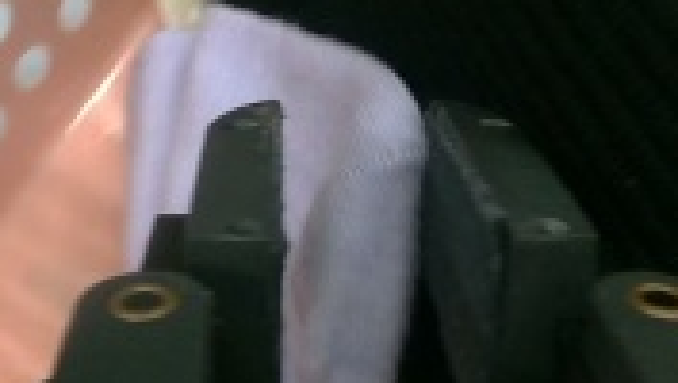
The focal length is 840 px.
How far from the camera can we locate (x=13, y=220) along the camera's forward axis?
16.5 centimetres

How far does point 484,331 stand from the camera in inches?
3.08

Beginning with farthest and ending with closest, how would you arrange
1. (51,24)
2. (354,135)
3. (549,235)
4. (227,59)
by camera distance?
(51,24)
(227,59)
(354,135)
(549,235)

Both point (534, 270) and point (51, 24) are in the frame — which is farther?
point (51, 24)

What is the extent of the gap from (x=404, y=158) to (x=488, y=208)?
0.02 meters

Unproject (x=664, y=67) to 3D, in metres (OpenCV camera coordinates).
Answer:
(0.038, -0.015, 0.099)

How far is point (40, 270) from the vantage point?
0.16 m

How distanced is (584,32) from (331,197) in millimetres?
38

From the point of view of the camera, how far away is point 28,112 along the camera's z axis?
160 millimetres

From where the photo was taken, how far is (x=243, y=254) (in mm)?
74

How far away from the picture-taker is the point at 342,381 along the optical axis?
10.6 cm

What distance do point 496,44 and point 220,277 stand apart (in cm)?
4.3

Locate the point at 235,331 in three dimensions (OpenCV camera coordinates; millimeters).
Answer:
(-9, 12, 75)

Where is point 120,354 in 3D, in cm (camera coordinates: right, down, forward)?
(-1.7, 1.2, 6.3)

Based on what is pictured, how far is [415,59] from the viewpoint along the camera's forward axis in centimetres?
10.4

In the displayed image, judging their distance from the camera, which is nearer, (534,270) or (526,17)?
(534,270)

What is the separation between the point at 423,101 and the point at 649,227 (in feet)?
0.10

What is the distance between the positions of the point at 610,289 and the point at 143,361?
3.9cm

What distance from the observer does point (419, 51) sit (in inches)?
4.10

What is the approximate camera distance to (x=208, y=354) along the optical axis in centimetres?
6.5

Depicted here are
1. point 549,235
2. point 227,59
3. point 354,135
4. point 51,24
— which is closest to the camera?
point 549,235

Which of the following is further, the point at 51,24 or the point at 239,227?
the point at 51,24
